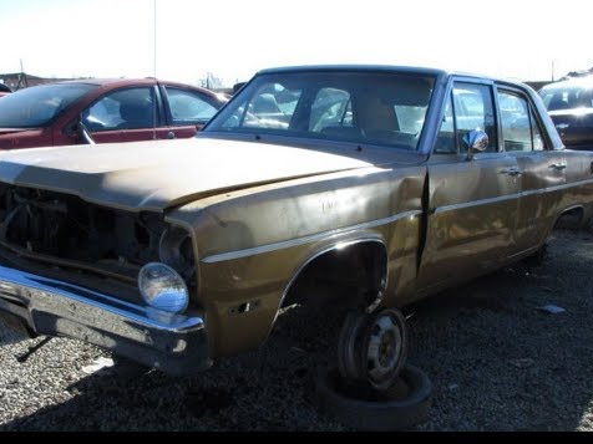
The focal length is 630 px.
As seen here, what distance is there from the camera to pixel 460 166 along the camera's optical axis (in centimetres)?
355

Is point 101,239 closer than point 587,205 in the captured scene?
Yes

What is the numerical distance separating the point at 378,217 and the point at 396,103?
970mm

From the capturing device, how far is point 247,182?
8.29 ft

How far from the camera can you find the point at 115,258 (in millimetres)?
2790

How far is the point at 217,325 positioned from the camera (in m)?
2.33

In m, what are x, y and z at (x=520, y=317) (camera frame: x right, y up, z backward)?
(1.54, -0.66, -4.42)

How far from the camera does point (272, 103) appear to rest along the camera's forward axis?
4.07 metres

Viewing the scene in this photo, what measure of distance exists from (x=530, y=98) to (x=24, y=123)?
4.01 m

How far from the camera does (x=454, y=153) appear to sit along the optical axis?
3584mm

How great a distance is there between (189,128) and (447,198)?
10.6 ft

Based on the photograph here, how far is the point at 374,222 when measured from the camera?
2.91 meters

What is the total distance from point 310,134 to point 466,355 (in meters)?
1.59

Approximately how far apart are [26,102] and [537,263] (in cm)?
468

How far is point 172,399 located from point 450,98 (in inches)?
88.0

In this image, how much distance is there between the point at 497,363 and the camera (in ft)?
12.0

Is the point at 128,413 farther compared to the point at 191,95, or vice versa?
the point at 191,95

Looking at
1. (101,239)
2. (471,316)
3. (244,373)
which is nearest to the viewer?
(101,239)

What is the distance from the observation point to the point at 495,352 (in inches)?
151

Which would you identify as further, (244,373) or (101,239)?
(244,373)

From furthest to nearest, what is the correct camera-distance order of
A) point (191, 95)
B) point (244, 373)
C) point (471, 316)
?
point (191, 95) > point (471, 316) > point (244, 373)

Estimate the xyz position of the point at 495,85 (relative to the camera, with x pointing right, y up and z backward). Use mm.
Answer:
(1306, 902, -4193)

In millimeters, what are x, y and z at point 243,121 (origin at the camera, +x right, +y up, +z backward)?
(-342, 652, -4076)
